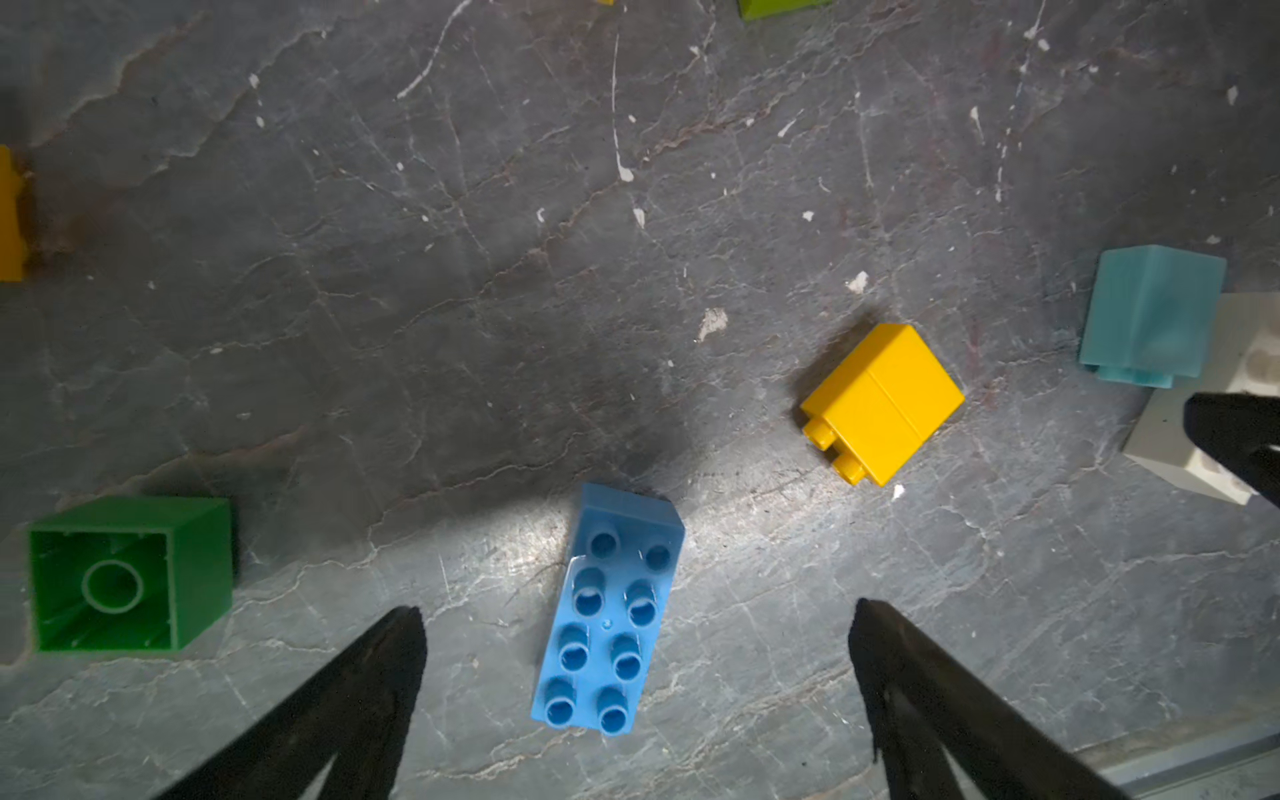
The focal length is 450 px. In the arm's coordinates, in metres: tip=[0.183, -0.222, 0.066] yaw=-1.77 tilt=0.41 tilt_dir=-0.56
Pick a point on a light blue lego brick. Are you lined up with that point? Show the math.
Light blue lego brick: at (629, 537)
Where the gripper would land: (620, 557)
Gap right in the image ~ 0.002 m
Gap up in the image ~ 0.005 m
Image right, in the arm's axes = (cos(yaw), sin(yaw)) = (cos(-1.77), sin(-1.77)) = (-0.198, -0.980)
Image up, in the arm's axes = (-sin(yaw), cos(yaw)) = (0.980, -0.198)
Move = gap right * image right + gap up * image up = 0.002 * (-0.198, -0.980) + 0.005 * (0.980, -0.198) = (0.005, -0.003) m
Goal = tip + move = (0.183, -0.222) + (0.005, -0.003) = (0.188, -0.225) m
Distance to move = sqrt(0.005**2 + (-0.003)**2) = 0.006 m
Lined up (within 0.02 m)? 0.006 < 0.02, so yes
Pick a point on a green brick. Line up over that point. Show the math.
Green brick: at (131, 559)
Where the gripper would land: (620, 557)
Gap right in the image ~ -0.123 m
Gap up in the image ~ 0.009 m
Image right, in the arm's axes = (cos(yaw), sin(yaw)) = (cos(-1.77), sin(-1.77)) = (-0.198, -0.980)
Image up, in the arm's axes = (-sin(yaw), cos(yaw)) = (0.980, -0.198)
Move = gap right * image right + gap up * image up = -0.123 * (-0.198, -0.980) + 0.009 * (0.980, -0.198) = (0.033, 0.119) m
Goal = tip + move = (0.183, -0.222) + (0.033, 0.119) = (0.216, -0.103) m
Distance to move = sqrt(0.033**2 + 0.119**2) = 0.123 m
Lined up before moving (within 0.02 m)? 0.123 >= 0.02, so no
